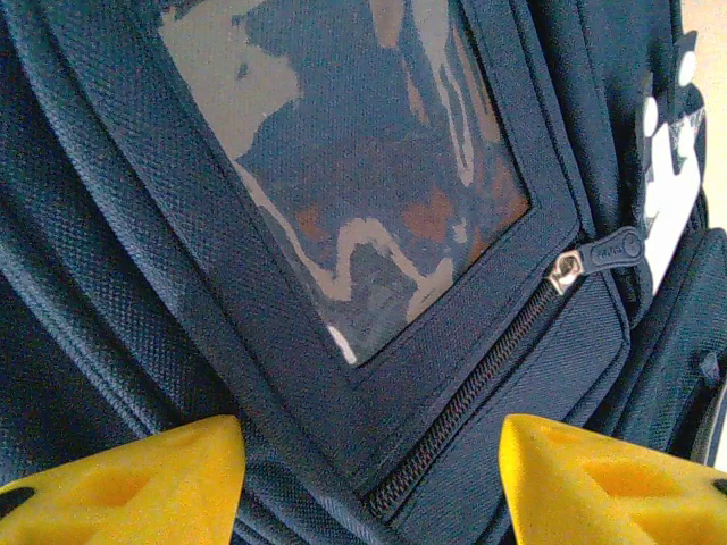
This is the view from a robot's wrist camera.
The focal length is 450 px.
The depth at the surface at (x=568, y=194) is 17 centimetres.
Looking through the camera, the surface at (x=303, y=273) is about 11 centimetres away.
Along the camera's viewing axis, the surface at (x=404, y=350) is 13 centimetres out.
